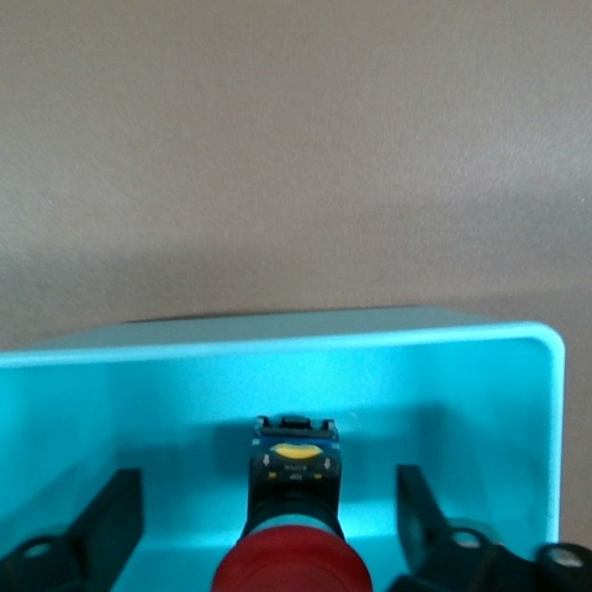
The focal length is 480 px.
fingertip move to the cyan box seen at [519, 395] - right 3 inches / up 2 inches / back 1 inch
jaw tip to the red round cap seen at [291, 571] distance - 3 inches
